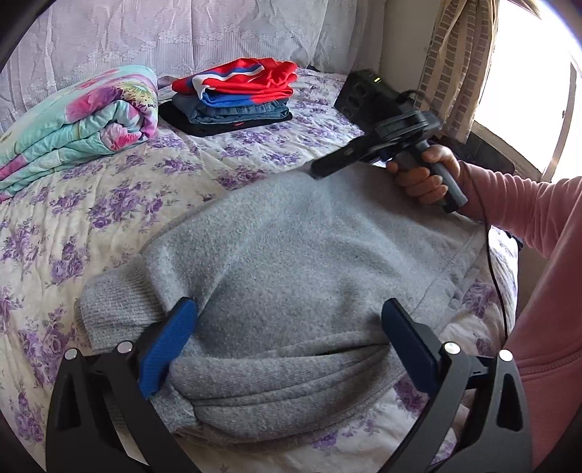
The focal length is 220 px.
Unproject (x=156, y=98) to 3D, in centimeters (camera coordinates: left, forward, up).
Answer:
(23.6, 28.8, 24.9)

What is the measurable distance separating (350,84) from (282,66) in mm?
253

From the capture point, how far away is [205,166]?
274 millimetres

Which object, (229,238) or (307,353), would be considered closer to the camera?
(307,353)

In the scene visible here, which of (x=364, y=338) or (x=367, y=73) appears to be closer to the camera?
(x=364, y=338)

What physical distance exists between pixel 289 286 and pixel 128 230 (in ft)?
0.502

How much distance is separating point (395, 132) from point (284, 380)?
0.196m

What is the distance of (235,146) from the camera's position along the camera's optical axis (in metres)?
0.339

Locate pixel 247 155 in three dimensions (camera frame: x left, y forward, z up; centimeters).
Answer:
(6.2, 31.6, 12.5)

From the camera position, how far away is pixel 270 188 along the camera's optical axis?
15.6 centimetres

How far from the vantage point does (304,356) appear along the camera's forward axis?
9.6cm

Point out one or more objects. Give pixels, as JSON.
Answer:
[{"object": "ribbed cuff", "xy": [120, 309]}, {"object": "bed", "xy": [73, 226]}]

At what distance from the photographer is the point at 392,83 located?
2.837 feet

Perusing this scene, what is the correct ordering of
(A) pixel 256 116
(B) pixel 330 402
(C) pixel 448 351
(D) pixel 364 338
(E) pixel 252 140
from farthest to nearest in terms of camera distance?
(A) pixel 256 116 → (E) pixel 252 140 → (D) pixel 364 338 → (B) pixel 330 402 → (C) pixel 448 351

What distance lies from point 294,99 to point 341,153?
0.591 meters

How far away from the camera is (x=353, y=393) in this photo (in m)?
0.086

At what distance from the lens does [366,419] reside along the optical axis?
92mm

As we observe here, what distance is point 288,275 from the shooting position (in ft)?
0.410
